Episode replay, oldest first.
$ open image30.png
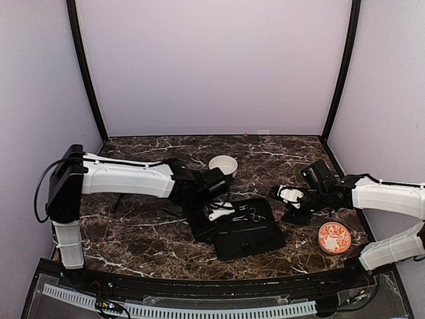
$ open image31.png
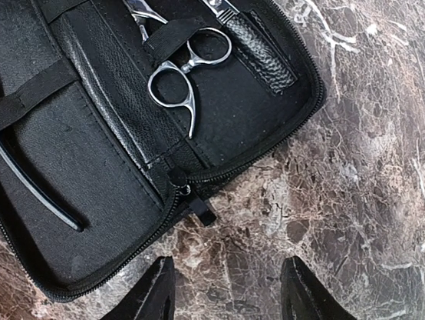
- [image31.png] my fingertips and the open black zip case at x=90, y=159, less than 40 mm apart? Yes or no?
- no
